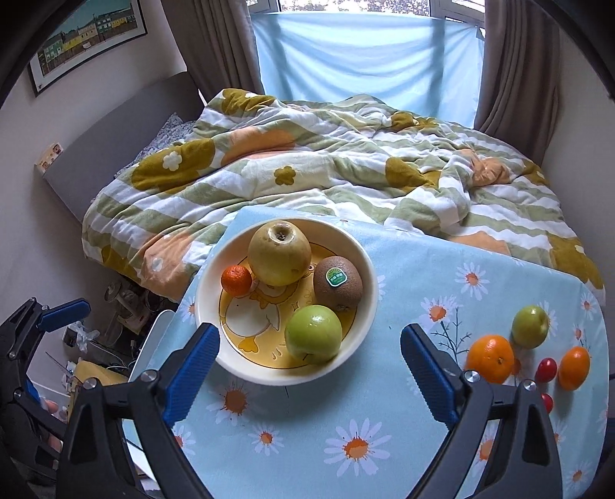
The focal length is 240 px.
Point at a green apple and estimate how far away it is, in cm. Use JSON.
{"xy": [313, 334], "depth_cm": 18.8}
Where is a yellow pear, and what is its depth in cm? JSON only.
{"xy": [279, 253], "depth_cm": 23.4}
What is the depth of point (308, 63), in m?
1.019
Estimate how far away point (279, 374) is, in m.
0.204
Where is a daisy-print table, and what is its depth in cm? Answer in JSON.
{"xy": [404, 269], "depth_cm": 27.5}
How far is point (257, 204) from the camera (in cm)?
67.2
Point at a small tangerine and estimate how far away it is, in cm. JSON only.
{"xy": [235, 280], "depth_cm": 25.4}
